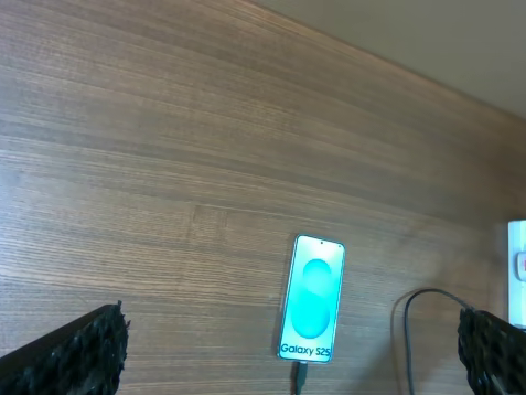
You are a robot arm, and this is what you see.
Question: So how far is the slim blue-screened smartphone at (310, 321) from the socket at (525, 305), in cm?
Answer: about 38.5 cm

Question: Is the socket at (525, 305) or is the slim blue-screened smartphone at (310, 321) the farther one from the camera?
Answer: the socket

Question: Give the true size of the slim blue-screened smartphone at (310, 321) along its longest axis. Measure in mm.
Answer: about 144 mm

